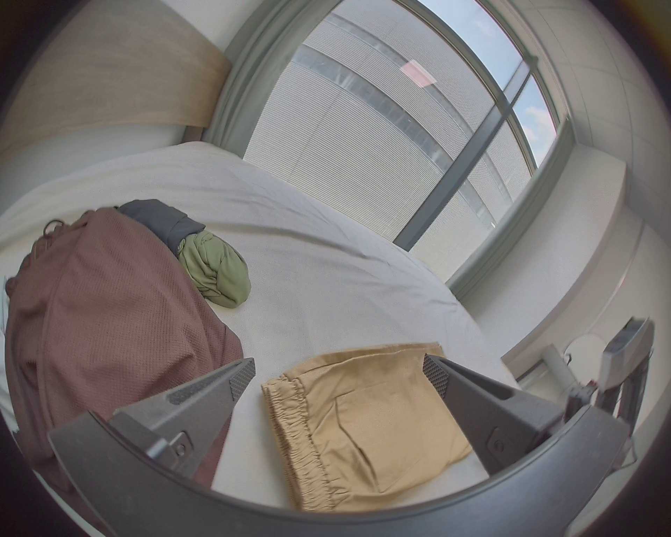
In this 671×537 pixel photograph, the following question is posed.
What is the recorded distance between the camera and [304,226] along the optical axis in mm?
582

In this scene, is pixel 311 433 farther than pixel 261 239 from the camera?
No

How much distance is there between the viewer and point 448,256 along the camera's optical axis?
1562 millimetres

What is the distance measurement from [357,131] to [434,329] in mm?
1181

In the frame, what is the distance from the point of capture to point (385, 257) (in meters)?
0.877

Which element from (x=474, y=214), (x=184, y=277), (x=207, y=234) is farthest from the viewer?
(x=474, y=214)

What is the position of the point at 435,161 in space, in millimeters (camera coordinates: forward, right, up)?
(1159, 773, 830)

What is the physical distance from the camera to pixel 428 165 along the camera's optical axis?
117.8 centimetres

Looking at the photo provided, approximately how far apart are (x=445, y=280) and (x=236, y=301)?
197.5cm

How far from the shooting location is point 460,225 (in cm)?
138.9

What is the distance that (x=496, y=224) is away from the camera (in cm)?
137.0

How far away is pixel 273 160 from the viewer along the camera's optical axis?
3.287 feet

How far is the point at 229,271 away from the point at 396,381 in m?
0.311

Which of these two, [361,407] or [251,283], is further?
[251,283]

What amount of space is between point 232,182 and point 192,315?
1.839ft

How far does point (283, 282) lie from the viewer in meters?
0.333

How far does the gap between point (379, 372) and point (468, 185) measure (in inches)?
63.49

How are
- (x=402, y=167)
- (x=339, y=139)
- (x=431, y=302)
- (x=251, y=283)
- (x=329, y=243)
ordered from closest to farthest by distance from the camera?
(x=251, y=283) → (x=329, y=243) → (x=431, y=302) → (x=339, y=139) → (x=402, y=167)

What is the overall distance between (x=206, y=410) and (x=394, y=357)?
0.301 m

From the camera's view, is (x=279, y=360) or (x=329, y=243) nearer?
(x=279, y=360)

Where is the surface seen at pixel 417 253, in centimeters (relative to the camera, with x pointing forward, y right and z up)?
(149.9, 72.1, 13.5)

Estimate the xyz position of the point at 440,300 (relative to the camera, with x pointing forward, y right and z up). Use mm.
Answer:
(867, 558, -170)

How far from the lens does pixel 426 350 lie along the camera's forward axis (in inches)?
15.43
